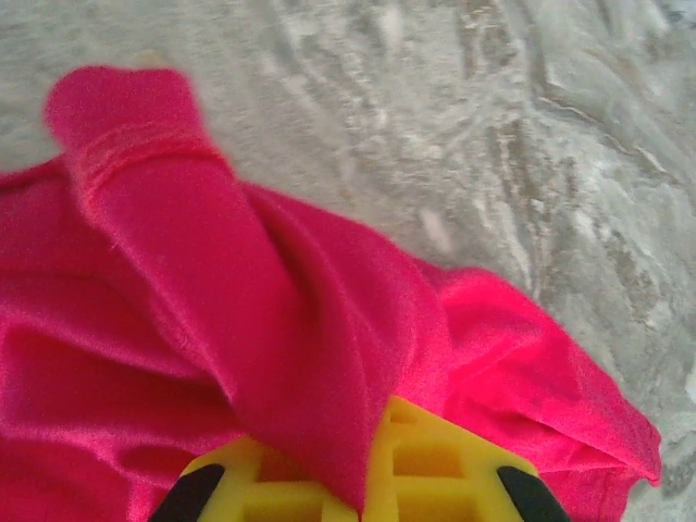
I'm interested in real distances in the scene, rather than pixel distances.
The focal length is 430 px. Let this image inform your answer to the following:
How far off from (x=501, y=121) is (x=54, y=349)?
256 millimetres

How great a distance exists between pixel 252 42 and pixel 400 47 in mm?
80

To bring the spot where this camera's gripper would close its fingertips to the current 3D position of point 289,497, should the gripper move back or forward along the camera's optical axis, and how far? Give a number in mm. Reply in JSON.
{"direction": "back", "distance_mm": 35}

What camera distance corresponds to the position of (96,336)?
0.392 feet

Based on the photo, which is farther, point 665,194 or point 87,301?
point 665,194

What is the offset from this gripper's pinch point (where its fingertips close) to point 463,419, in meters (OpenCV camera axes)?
(0.066, 0.061, 0.165)

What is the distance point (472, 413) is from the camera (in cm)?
26.1

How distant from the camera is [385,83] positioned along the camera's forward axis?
216mm

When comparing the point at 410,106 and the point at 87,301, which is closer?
the point at 87,301

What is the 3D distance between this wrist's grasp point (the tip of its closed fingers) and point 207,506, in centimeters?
4.4

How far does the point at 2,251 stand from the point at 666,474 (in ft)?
2.034

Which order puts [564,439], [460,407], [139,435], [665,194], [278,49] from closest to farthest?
[139,435] < [278,49] < [460,407] < [564,439] < [665,194]

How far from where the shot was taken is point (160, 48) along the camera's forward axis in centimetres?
16.0

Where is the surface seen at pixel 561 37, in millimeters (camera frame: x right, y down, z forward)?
(142, -153, 288)

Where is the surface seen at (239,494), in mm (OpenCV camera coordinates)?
(-15, 31, 57)

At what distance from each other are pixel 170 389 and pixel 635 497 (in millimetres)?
509

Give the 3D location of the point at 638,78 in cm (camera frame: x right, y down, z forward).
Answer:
(23.5, -15.0, 34.7)

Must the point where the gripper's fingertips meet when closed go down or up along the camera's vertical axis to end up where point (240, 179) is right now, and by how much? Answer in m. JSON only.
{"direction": "up", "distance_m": 0.070}

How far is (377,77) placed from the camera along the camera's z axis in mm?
213

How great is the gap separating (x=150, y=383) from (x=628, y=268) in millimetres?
392

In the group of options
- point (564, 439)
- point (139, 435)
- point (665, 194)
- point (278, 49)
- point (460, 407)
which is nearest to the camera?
point (139, 435)

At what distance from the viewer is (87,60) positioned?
14.8cm

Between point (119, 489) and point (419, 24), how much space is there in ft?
0.808

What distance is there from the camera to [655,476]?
34.5 cm

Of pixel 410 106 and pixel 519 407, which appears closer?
pixel 410 106

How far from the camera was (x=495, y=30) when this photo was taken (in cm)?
25.3

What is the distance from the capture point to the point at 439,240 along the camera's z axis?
24.8cm
